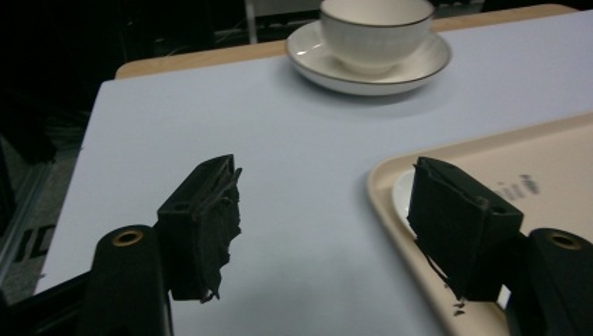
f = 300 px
What's the depth of pixel x=119, y=167 in this frame? No need to be exact. -> 25 centimetres
What is the distance between pixel x=355, y=83 and pixel x=67, y=142, measured point to point? No need to be exact. -> 139 centimetres
Guess how far pixel x=67, y=142 is from the lens. No need to be exact. -> 124 centimetres
